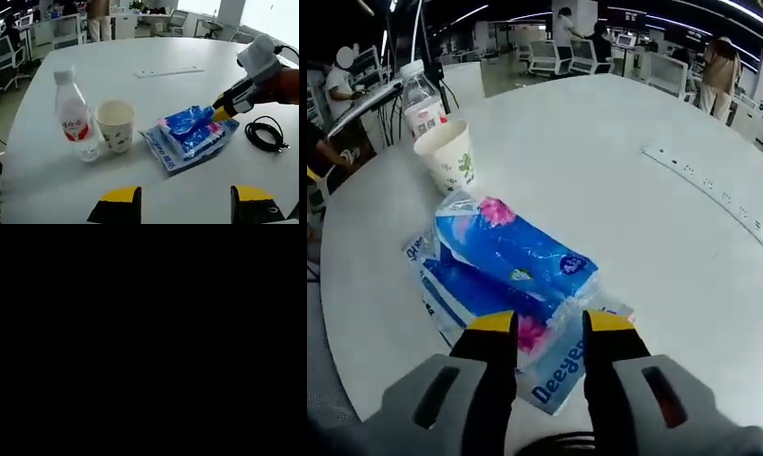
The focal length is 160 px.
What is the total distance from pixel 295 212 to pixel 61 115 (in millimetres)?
473

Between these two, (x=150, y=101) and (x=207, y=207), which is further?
(x=150, y=101)

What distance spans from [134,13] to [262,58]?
3.456 metres

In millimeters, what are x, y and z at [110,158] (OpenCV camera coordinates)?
(-78, 86, 292)

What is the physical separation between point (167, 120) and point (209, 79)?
1.065 ft

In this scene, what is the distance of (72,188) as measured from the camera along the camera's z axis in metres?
0.237

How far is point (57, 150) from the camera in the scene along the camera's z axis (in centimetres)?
29.9

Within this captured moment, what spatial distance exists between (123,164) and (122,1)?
20.231 feet

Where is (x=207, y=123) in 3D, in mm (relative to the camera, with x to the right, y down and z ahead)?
(126, 26, 335)

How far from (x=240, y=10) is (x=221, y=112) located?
299.1 centimetres

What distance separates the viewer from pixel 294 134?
13.07 inches

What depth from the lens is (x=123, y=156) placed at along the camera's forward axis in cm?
29.7

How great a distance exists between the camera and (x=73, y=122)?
219mm

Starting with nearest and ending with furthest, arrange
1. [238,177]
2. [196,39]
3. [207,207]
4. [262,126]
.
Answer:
1. [207,207]
2. [238,177]
3. [262,126]
4. [196,39]

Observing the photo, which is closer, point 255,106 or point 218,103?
point 218,103

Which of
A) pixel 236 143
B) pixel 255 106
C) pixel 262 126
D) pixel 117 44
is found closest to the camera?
pixel 236 143

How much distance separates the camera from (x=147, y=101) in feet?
1.441

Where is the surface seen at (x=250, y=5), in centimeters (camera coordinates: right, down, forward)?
(165.0, -197.3, 197.9)

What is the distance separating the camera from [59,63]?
0.686 m

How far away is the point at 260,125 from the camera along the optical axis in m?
0.357

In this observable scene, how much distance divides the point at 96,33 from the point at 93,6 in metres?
0.488

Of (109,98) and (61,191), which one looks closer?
(61,191)

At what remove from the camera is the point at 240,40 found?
2033mm
